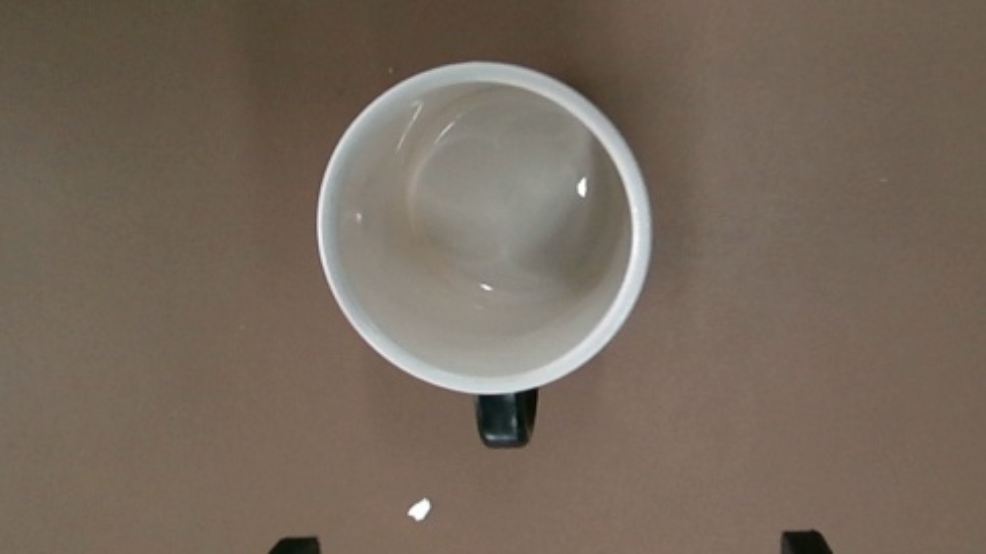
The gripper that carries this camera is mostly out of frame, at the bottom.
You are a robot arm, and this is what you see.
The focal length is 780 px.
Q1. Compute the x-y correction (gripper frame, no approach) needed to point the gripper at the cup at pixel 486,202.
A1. 34 millimetres to the left and 66 millimetres up

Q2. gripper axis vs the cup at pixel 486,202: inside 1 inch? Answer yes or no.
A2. No

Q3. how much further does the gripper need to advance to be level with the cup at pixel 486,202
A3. 153 millimetres

